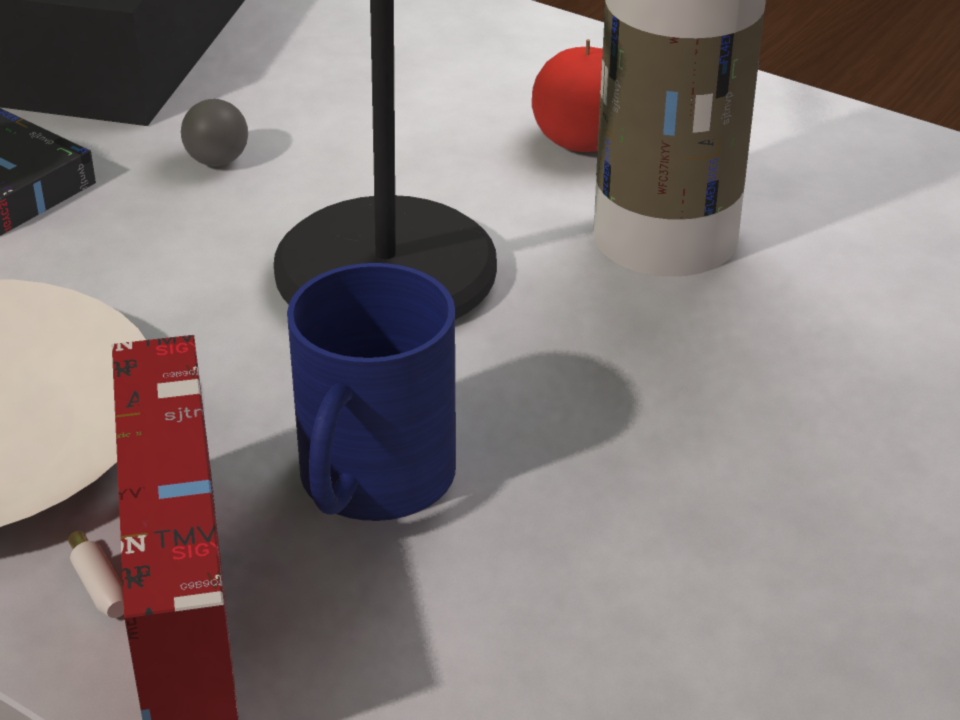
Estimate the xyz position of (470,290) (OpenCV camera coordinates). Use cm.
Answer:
(-0.5, -3.9, 97.5)

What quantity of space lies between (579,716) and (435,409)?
0.164 metres

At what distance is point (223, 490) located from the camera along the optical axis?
2.838 feet

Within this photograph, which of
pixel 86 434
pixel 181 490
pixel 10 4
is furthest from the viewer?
pixel 10 4

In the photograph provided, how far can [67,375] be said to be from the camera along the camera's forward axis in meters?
0.929

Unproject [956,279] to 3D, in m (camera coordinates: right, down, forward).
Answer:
(0.280, -0.047, 1.013)

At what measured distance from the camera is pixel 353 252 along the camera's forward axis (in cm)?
100.1

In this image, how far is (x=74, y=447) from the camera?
34.66 inches

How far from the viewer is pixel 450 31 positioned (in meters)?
1.260

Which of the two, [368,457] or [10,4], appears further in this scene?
[10,4]

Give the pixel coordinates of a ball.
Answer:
(214, 132)

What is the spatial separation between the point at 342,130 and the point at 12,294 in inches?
10.86

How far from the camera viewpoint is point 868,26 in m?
3.124

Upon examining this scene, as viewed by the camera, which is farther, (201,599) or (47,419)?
(47,419)

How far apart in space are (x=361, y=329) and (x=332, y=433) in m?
0.101

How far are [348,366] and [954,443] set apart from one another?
1.073 ft

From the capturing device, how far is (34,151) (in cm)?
107.6

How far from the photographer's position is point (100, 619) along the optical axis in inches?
31.29

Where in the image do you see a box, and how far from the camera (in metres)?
(170, 535), 0.707 metres
